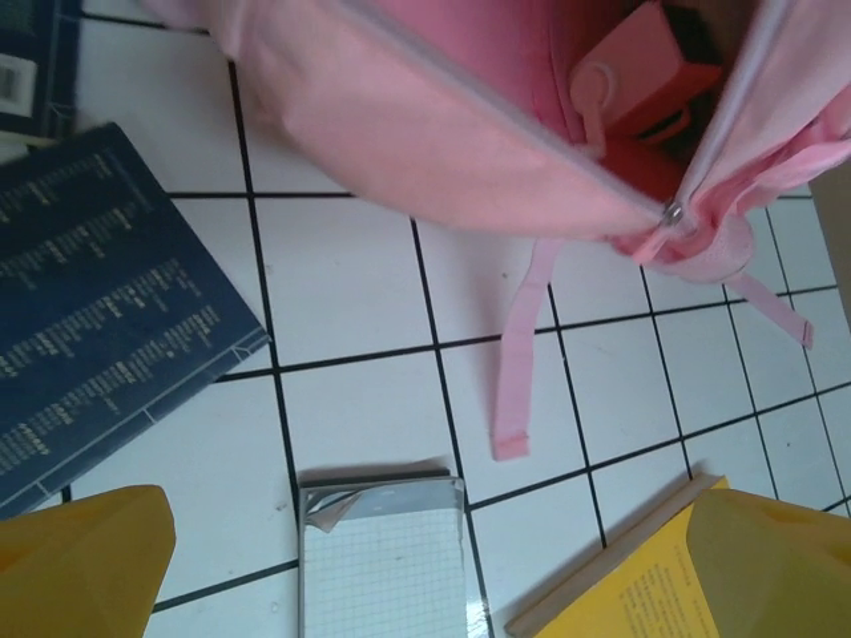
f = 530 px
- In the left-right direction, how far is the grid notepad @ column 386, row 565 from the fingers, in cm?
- 2.2 centimetres to the left
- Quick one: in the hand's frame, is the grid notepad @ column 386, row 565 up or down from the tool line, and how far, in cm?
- 17.2 centimetres down
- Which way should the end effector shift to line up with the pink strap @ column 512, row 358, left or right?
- Right
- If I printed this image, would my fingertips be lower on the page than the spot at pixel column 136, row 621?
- No
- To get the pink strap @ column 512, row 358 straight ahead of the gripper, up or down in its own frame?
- Down
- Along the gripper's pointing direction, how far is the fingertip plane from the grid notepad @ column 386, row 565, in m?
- 0.127 metres
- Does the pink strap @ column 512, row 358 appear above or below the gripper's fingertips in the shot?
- Above
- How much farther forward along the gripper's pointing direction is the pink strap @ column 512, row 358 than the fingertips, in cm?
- 23.6 centimetres
